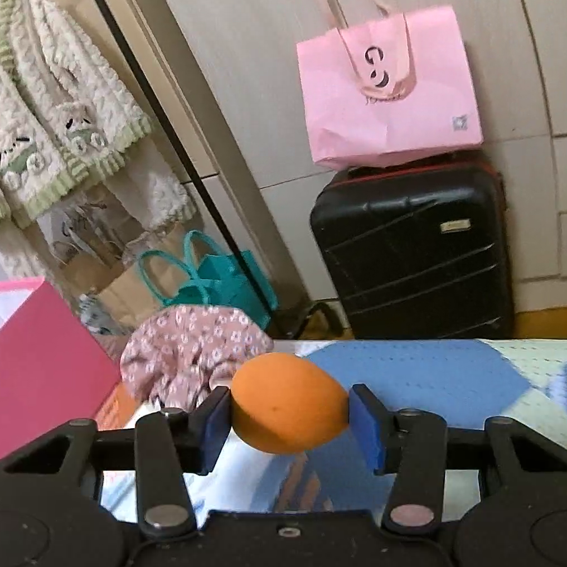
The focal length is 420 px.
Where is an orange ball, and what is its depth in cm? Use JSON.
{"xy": [290, 407], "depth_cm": 13.5}
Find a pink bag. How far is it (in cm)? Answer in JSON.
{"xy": [389, 92], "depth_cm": 63.8}
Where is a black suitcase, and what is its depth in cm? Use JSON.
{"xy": [411, 241], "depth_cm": 70.2}
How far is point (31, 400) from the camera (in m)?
0.260
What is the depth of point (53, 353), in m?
0.279
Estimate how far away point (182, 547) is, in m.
0.050
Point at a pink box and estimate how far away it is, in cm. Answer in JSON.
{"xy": [11, 367], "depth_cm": 24.7}
